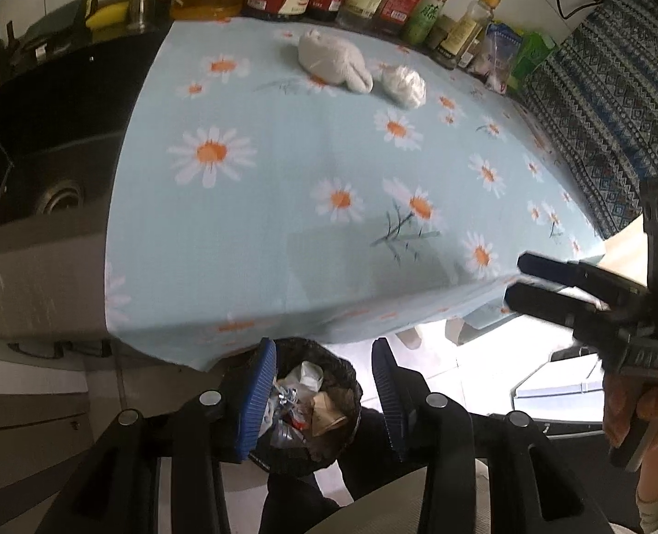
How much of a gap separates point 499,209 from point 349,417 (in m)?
0.43

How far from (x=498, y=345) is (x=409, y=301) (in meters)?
1.43

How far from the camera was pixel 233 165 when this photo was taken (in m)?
0.19

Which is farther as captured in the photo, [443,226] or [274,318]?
[443,226]

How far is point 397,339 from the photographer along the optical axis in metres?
1.15

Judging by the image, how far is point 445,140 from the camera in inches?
11.54

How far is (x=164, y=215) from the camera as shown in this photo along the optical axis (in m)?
0.16

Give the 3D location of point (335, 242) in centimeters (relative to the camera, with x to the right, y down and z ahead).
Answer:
(0.4, -1.7, 19.3)

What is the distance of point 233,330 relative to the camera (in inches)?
7.62

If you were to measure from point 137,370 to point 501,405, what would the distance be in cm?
169.1

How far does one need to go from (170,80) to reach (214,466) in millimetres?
300

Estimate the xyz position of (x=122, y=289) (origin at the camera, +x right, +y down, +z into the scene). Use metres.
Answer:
(-0.121, 0.012, 0.135)

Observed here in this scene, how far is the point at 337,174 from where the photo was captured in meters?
0.21

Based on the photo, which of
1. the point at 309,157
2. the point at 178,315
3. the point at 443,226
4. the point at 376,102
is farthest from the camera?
the point at 376,102

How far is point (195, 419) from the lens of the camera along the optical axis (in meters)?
0.06

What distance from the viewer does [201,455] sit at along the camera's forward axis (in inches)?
2.03

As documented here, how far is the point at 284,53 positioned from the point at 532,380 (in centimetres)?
182.6

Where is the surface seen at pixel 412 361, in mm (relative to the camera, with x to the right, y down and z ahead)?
(360, 403, 1137)

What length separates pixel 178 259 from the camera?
0.15 meters

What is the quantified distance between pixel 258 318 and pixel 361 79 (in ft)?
0.85

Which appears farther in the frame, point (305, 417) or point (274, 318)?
point (305, 417)

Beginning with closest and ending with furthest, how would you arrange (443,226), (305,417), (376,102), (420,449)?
(420,449), (443,226), (376,102), (305,417)

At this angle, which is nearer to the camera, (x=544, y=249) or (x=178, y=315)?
(x=178, y=315)
